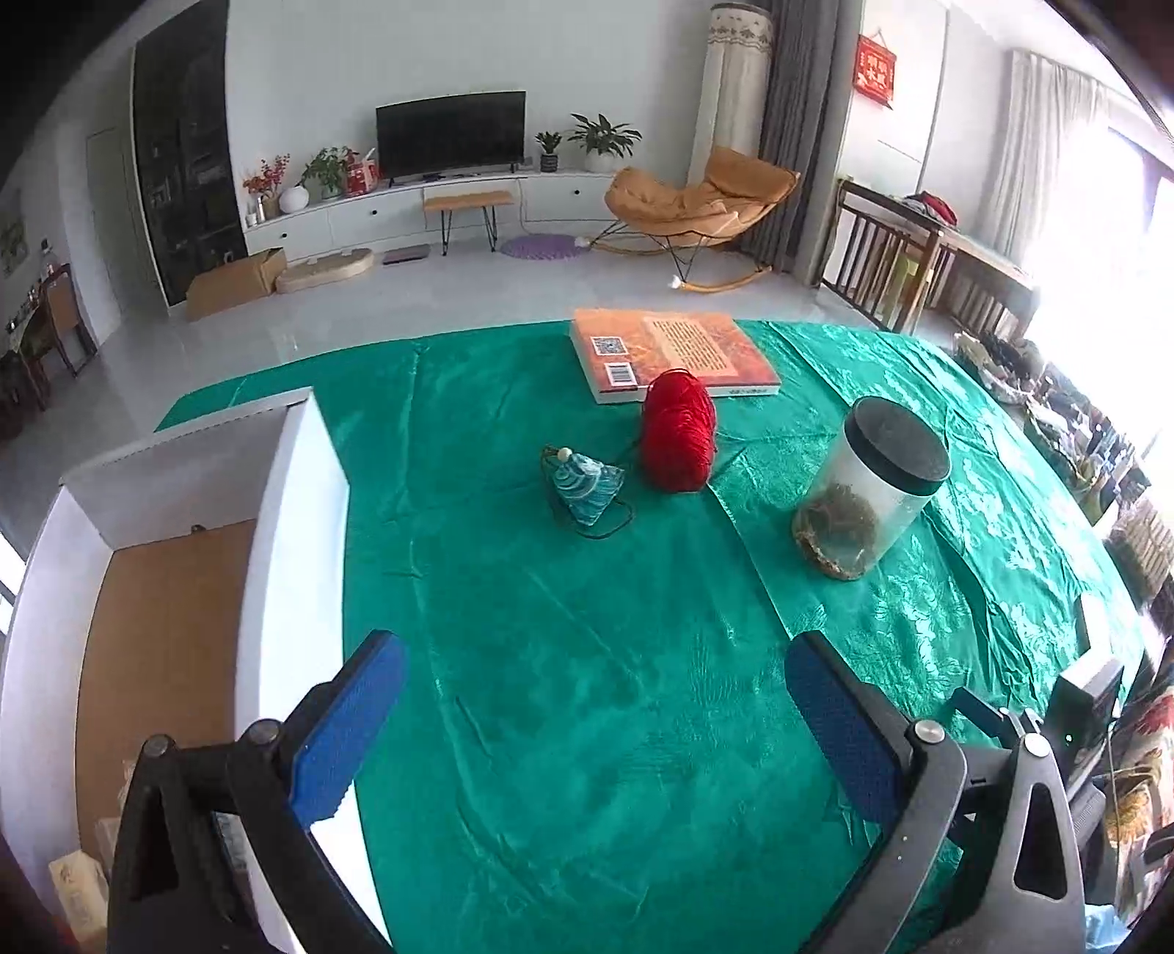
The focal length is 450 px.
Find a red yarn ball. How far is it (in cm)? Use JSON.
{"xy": [679, 422], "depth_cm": 33.4}
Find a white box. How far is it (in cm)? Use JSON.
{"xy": [263, 461], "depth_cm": 26.7}
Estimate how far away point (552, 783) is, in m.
0.216
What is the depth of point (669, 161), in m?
2.245
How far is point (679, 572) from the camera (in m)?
0.312
